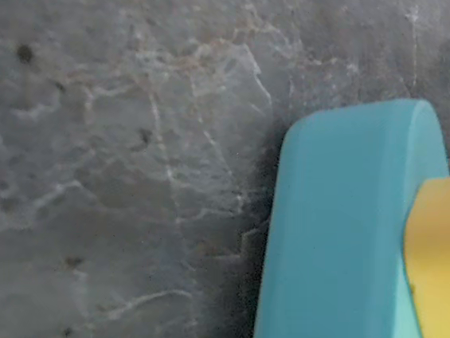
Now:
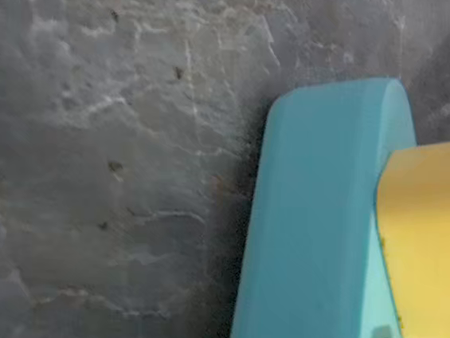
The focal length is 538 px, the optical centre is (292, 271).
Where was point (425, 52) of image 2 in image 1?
[444, 40]
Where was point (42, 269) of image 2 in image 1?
out of view
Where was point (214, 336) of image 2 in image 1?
out of view
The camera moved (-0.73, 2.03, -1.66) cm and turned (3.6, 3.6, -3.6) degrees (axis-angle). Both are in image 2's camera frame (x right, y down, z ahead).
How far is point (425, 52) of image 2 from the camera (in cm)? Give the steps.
Same point in image 1: (444, 40)
Lens distortion: small, but non-square pixels can throw off triangulation
Depth by eye ≈ 20.6 cm
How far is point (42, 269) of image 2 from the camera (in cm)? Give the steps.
Same point in image 1: out of view, so can't triangulate
Depth by eye ≈ 9.2 cm
